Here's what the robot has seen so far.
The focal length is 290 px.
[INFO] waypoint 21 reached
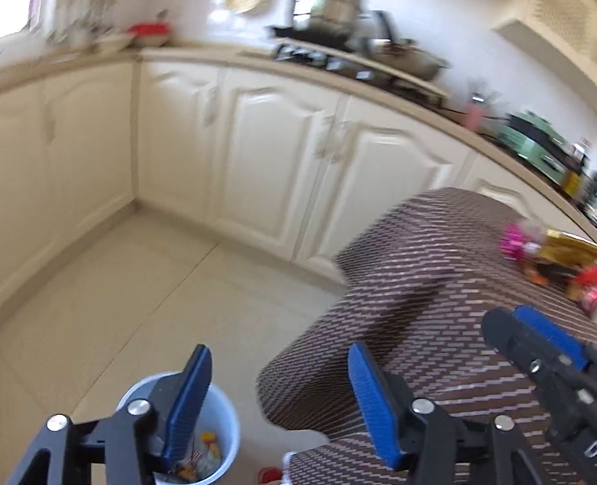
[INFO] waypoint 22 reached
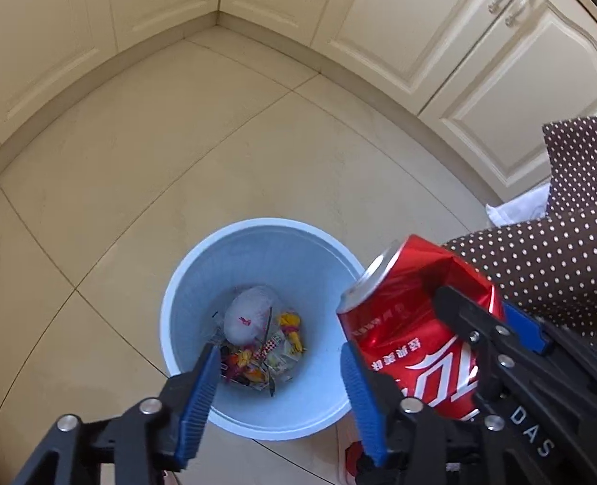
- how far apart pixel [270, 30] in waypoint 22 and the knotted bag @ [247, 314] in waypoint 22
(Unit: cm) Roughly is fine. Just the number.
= 95
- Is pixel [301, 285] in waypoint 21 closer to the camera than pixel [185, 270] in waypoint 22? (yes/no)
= no
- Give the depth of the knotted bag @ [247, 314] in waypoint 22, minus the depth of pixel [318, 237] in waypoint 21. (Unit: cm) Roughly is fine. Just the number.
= -58
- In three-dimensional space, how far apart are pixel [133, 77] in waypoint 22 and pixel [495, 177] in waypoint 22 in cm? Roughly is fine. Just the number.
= 115
